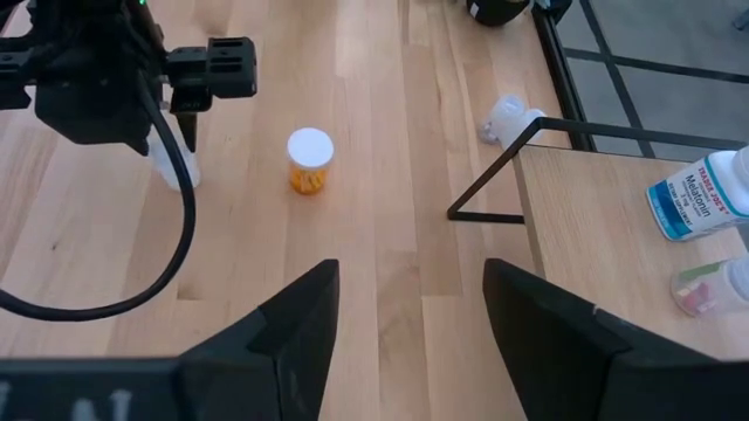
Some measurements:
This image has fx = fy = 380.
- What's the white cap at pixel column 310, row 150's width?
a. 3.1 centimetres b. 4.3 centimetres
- b
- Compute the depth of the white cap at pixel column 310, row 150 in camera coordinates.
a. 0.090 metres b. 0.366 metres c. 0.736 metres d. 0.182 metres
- b
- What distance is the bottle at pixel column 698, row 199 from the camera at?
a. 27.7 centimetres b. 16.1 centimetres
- a
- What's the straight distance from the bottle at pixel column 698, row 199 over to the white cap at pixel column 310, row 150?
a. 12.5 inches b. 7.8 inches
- a
